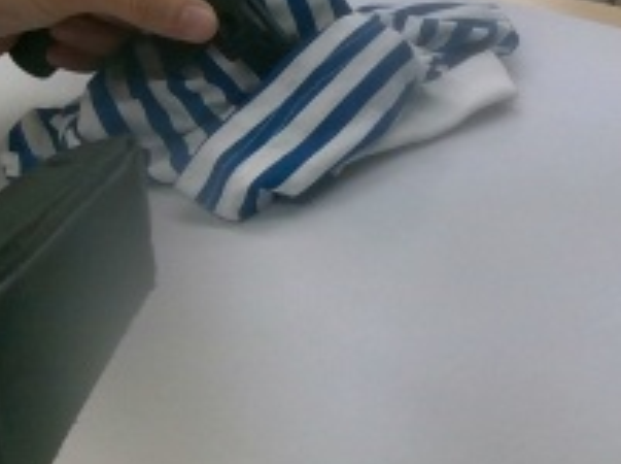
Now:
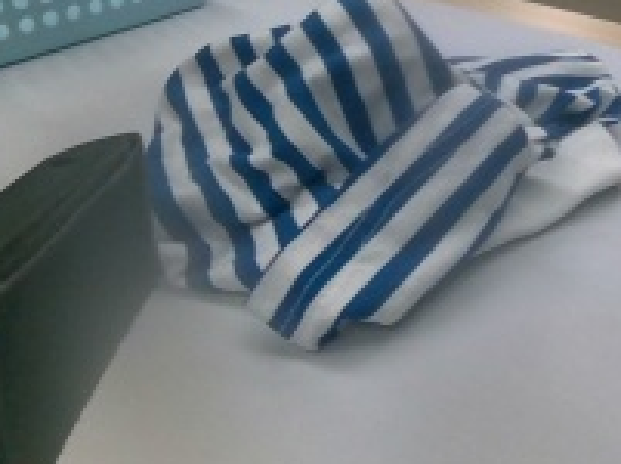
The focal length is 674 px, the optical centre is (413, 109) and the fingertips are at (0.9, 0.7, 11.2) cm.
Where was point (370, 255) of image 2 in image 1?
[279, 142]
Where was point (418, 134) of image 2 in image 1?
[317, 48]
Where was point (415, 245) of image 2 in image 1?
[318, 135]
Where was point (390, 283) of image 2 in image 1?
[295, 162]
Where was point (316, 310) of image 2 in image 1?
[232, 184]
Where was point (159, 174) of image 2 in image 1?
[106, 96]
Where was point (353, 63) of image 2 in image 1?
[271, 7]
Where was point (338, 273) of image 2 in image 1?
[251, 156]
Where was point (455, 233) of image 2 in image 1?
[353, 126]
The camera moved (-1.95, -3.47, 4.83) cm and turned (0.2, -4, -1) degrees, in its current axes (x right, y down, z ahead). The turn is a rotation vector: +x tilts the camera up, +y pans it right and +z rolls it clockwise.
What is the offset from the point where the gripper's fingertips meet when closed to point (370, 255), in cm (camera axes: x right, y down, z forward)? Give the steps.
Match in image 1: (279, 142)
Lens distortion: small
Without the rotation = (279, 142) rotated by (-0.2, 4, 1) degrees = (327, 142)
Shift in y = 142 - 255 = -113 px
Pixels from centre = 142 - 109 = 33 px
Depth = (focal length × move down - pixels from centre × move ahead) / shift = (674 × (-3.47) - 33 × 4.83) / (-113) = (-2338.78 - 159.39) / (-113) = -2498.17 / (-113) = 22.1 cm
Right of the camera = (x - centre x) × depth / focal length = (370 - 413) × 22.1 / 674 = -1.4 cm
Down from the camera = (y - centre y) × depth / focal length = (255 - 109) × 22.1 / 674 = 4.8 cm
From the fingertips = (right, down, depth) - fingertips = (-1.4, 4.8, 22.1) - (0.9, 0.7, 11.2) = (-2.3, 4.1, 10.9) cm
Between the fingers? no
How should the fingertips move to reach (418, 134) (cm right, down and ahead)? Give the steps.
Match in image 1: (317, 48)
Lens distortion: small
Without the rotation = (317, 48) rotated by (-0.2, 4, 1) degrees = (366, 50)
Shift in y = 50 - 134 = -84 px
Pixels from centre = 50 - 109 = -59 px
Depth = (focal length × move down - pixels from centre × move ahead) / shift = (674 × (-3.47) - (-59) × 4.83) / (-84) = (-2338.78 - (-284.97)) / (-84) = -2053.81 / (-84) = 24.5 cm
Right of the camera = (x - centre x) × depth / focal length = (418 - 413) × 24.5 / 674 = 0.2 cm
Down from the camera = (y - centre y) × depth / focal length = (134 - 109) × 24.5 / 674 = 0.9 cm
From the fingertips = (right, down, depth) - fingertips = (0.2, 0.9, 24.5) - (0.9, 0.7, 11.2) = (-0.7, 0.2, 13.3) cm
Between the fingers? no
